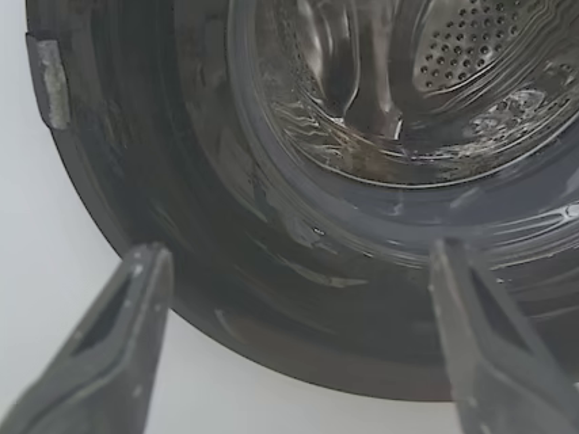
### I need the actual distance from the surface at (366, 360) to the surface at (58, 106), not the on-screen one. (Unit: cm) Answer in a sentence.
A straight line from the surface at (366, 360) to the surface at (58, 106) would be 27cm long.

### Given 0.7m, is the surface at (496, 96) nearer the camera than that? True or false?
true

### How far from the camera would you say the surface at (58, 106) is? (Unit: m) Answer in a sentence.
From the lens, the surface at (58, 106) is about 0.36m away.

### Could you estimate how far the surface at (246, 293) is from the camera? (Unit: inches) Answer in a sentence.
Measured from the camera, the surface at (246, 293) is 17in away.

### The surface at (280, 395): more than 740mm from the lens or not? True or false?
false

